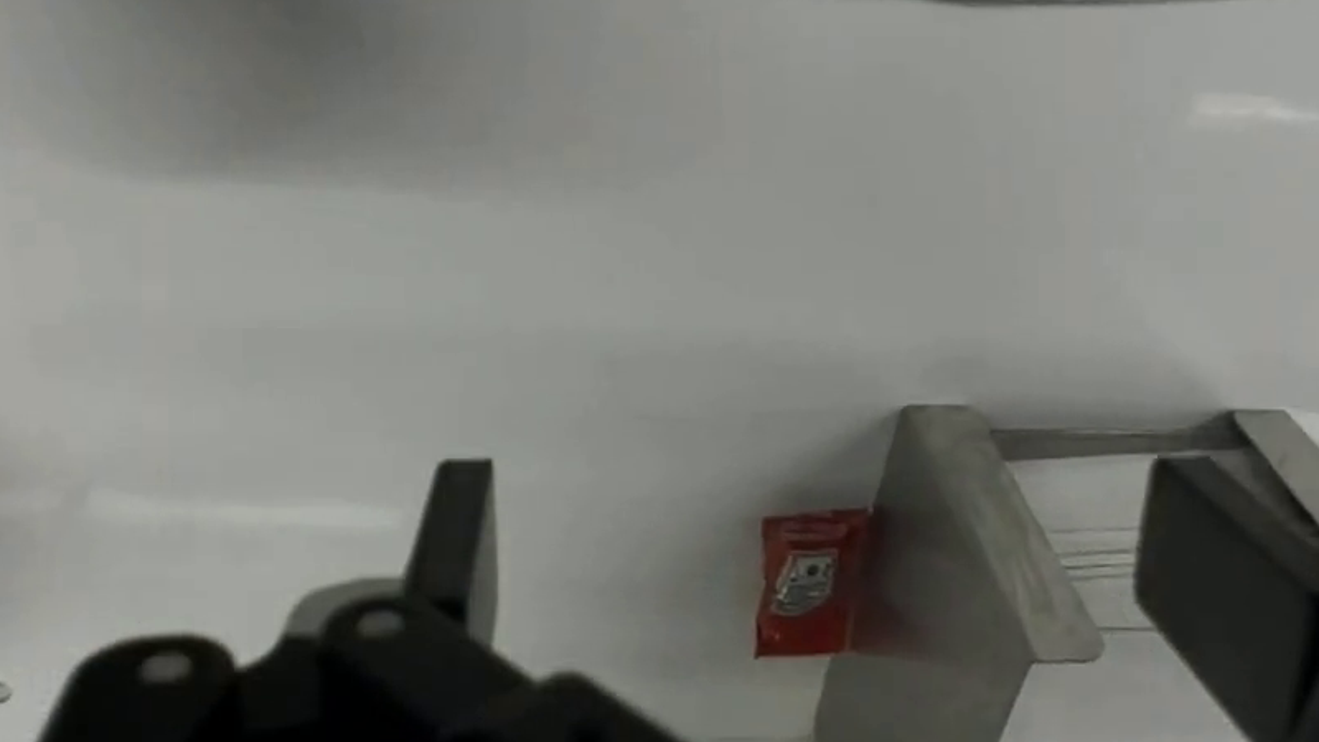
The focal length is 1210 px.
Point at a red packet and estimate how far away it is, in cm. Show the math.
Location: (813, 543)
Edges: (765, 580), (854, 586)
Size in pixels = √((854 - 765)² + (586 - 580)²) = 89 px
Physical size ≈ 3.3 cm
Depth = focal length × physical size / size in pixels = 1210 × 3.3 / 89 = 44.9 cm
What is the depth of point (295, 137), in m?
0.328
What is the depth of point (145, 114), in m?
0.320
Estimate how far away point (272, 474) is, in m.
0.396
